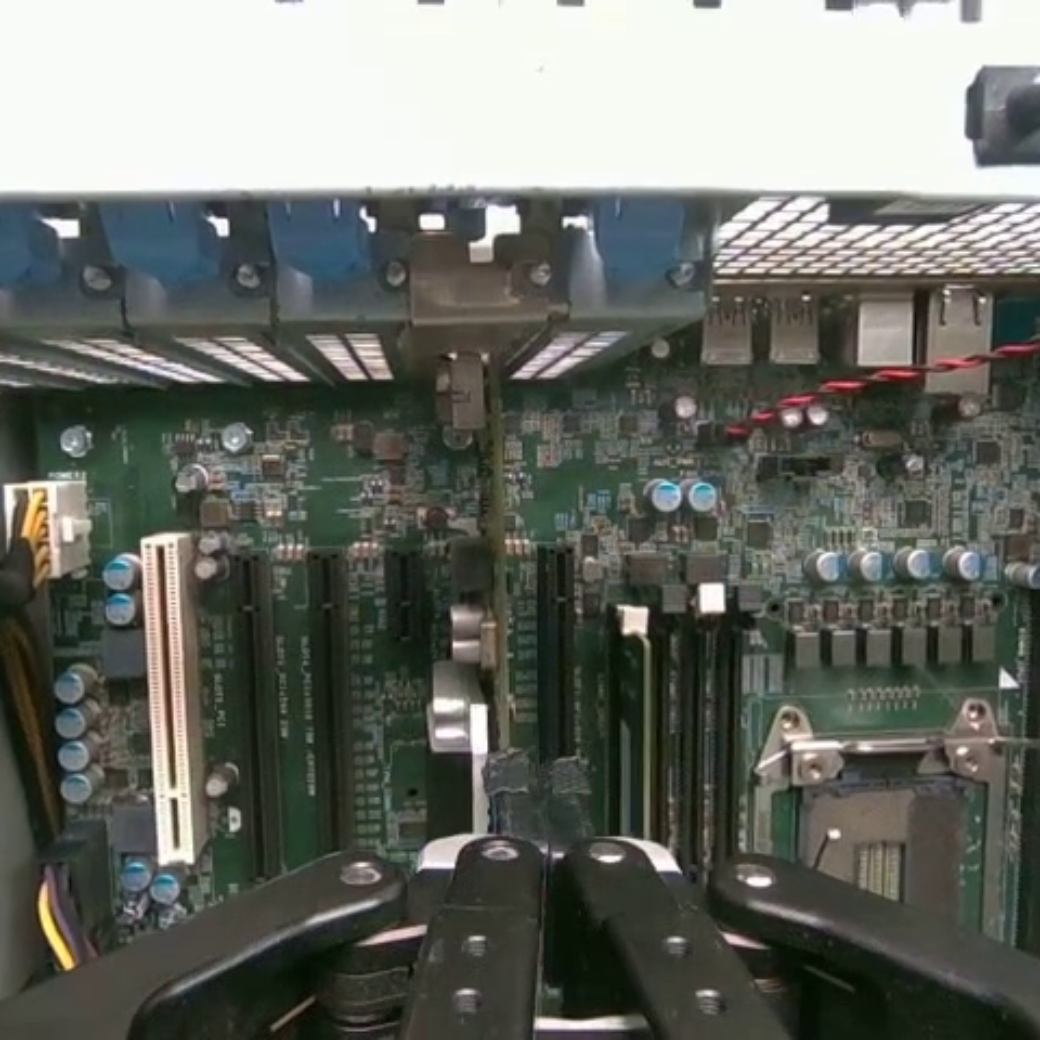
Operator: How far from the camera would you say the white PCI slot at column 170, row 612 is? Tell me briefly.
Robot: The white PCI slot at column 170, row 612 sits about 21.7 cm away.
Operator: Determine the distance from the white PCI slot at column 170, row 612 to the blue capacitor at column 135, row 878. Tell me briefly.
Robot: Somewhere around 7.5 cm.
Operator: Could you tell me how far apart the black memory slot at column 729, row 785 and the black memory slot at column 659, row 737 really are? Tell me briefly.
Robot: It's about 2.6 cm.
